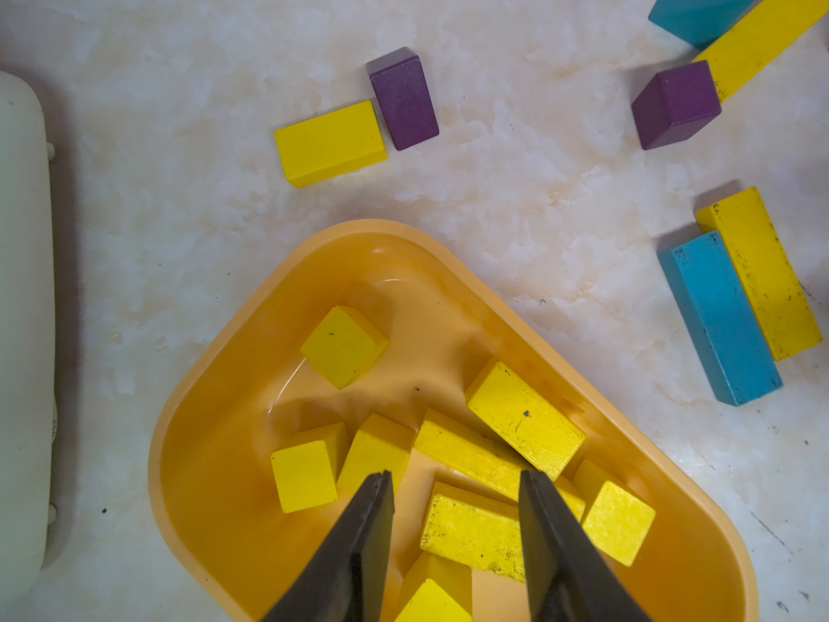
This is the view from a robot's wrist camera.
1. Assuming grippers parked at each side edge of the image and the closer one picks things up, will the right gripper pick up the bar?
yes
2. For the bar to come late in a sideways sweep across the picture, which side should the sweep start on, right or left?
left
